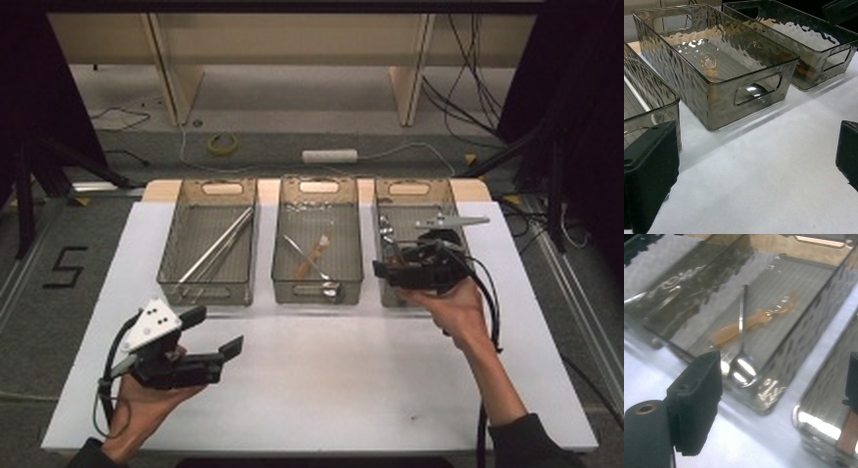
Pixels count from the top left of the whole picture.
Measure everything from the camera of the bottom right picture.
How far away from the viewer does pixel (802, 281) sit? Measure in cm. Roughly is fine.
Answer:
32 cm
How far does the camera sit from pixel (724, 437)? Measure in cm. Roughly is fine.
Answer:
22 cm
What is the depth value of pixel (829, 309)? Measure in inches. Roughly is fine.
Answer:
9 in
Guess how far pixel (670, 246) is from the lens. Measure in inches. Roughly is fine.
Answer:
17 in
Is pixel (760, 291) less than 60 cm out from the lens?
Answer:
Yes
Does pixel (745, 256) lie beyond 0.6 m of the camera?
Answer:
No
